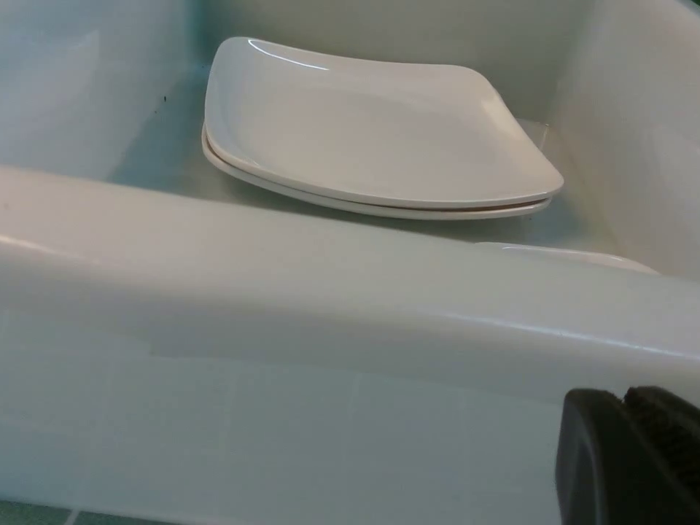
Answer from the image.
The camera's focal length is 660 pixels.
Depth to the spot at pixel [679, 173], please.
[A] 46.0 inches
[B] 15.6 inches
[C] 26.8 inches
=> [B]
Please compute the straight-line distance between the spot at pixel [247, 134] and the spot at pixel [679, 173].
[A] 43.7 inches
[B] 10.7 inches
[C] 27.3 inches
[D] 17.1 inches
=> [B]
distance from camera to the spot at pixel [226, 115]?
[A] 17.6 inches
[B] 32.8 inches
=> [A]
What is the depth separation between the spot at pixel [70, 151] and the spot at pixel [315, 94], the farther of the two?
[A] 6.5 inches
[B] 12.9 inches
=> [A]
